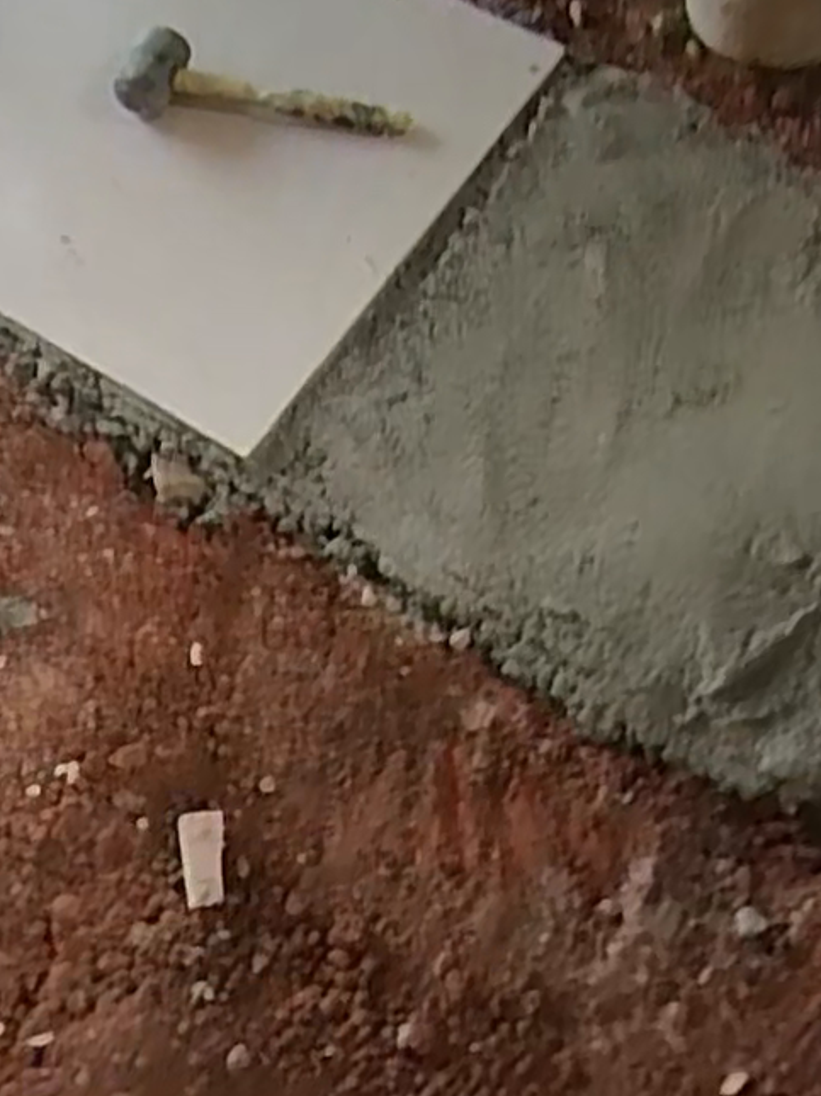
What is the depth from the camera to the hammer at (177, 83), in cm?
117.3
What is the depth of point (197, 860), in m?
0.886
